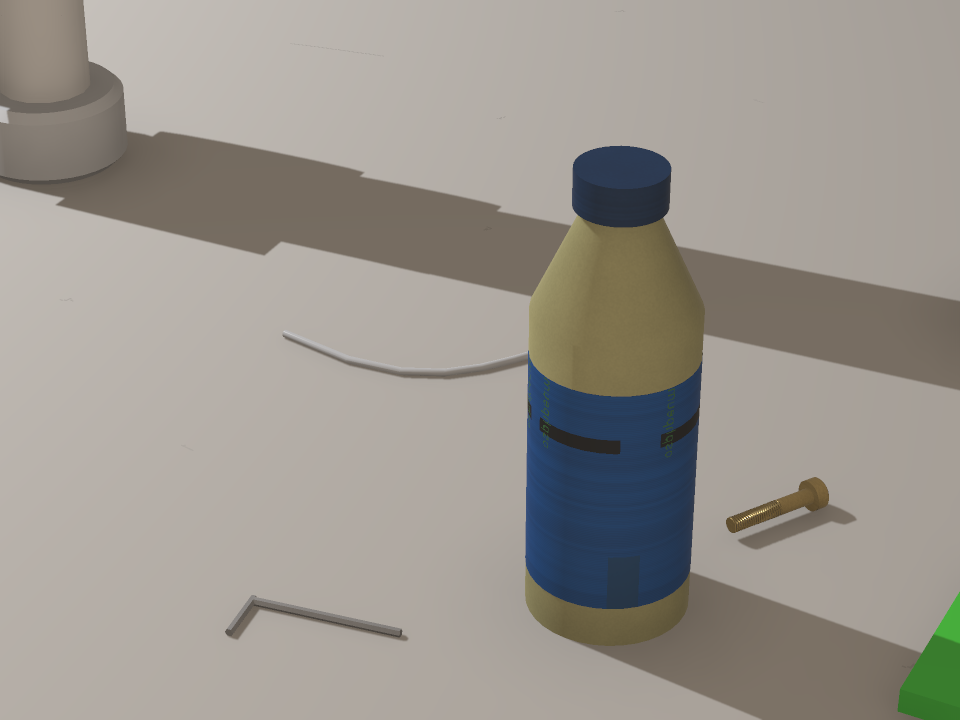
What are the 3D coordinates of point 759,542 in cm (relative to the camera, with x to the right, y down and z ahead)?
(9.8, 6.4, 84.5)

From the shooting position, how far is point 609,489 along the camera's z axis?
763 mm

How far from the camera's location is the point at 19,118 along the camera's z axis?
1067 mm

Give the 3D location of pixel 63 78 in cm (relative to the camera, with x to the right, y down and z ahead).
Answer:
(-18.5, -12.5, 107.4)

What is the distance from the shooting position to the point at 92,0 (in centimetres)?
127.1

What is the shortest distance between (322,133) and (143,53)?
0.133 metres

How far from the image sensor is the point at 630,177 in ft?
2.394

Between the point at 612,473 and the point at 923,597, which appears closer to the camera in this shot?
the point at 612,473

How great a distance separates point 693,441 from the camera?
77.3 centimetres

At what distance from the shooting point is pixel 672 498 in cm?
77.3

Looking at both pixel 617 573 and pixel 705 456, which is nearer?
pixel 617 573

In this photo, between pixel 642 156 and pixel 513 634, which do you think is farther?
pixel 513 634

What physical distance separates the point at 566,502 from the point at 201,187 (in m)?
0.368

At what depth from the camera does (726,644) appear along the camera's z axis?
2.608ft

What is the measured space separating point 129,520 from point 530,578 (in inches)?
5.96

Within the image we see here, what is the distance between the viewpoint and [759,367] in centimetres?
94.8

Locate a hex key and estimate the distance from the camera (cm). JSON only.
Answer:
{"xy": [309, 614], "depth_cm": 80.5}

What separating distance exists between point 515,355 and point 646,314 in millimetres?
216
